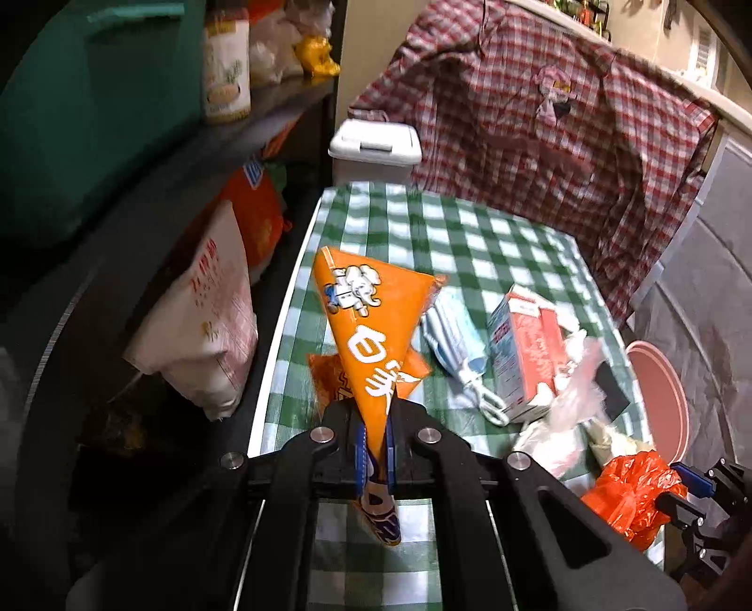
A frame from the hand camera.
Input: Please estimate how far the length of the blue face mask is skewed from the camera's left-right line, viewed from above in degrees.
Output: About 72 deg.
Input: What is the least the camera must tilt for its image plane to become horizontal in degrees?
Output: About 39 deg.
